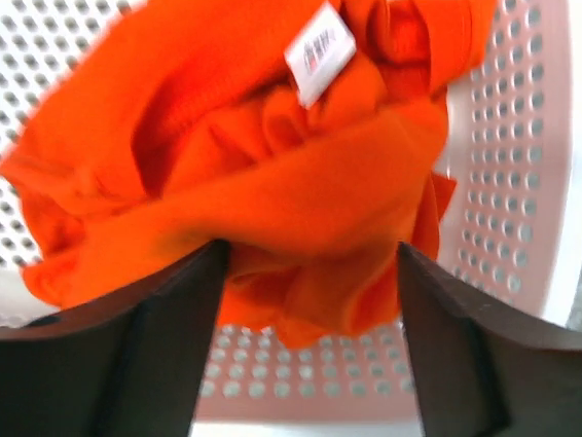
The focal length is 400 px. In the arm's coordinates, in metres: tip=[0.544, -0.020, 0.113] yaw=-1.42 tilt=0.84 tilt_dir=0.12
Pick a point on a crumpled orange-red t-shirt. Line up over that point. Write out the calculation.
Crumpled orange-red t-shirt: at (256, 169)
Going straight down, the gripper lands at: (310, 250)
Gap right in the image ~ -0.018 m
Gap up in the image ~ 0.029 m
Image right, in the arm's axes = (cos(yaw), sin(yaw)) = (cos(-1.42), sin(-1.42)) = (0.150, -0.989)
Image up, in the arm's axes = (-sin(yaw), cos(yaw)) = (0.989, 0.150)
Move = gap right * image right + gap up * image up = -0.018 * (0.150, -0.989) + 0.029 * (0.989, 0.150) = (0.026, 0.022) m
Goal = tip + move = (0.544, -0.020) + (0.026, 0.022) = (0.570, 0.002) m
Distance to move = sqrt(0.026**2 + 0.022**2) = 0.034 m
Lined up already (within 0.02 m)? 0.034 >= 0.02, so no
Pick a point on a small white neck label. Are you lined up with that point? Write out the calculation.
Small white neck label: at (320, 52)
Going straight down, the gripper lands at: (310, 250)
Gap right in the image ~ 0.003 m
Gap up in the image ~ 0.071 m
Image right, in the arm's axes = (cos(yaw), sin(yaw)) = (cos(-1.42), sin(-1.42)) = (0.150, -0.989)
Image up, in the arm's axes = (-sin(yaw), cos(yaw)) = (0.989, 0.150)
Move = gap right * image right + gap up * image up = 0.003 * (0.150, -0.989) + 0.071 * (0.989, 0.150) = (0.071, 0.008) m
Goal = tip + move = (0.544, -0.020) + (0.071, 0.008) = (0.615, -0.012) m
Distance to move = sqrt(0.071**2 + 0.008**2) = 0.071 m
Lined up (within 0.02 m)? 0.071 >= 0.02, so no
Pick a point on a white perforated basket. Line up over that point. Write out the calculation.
White perforated basket: at (512, 159)
Going straight down, the gripper lands at: (310, 250)
Gap right in the image ~ 0.095 m
Gap up in the image ~ 0.037 m
Image right, in the arm's axes = (cos(yaw), sin(yaw)) = (cos(-1.42), sin(-1.42)) = (0.150, -0.989)
Image up, in the arm's axes = (-sin(yaw), cos(yaw)) = (0.989, 0.150)
Move = gap right * image right + gap up * image up = 0.095 * (0.150, -0.989) + 0.037 * (0.989, 0.150) = (0.051, -0.088) m
Goal = tip + move = (0.544, -0.020) + (0.051, -0.088) = (0.595, -0.108) m
Distance to move = sqrt(0.051**2 + (-0.088)**2) = 0.102 m
Lined up already (within 0.02 m)? 0.102 >= 0.02, so no
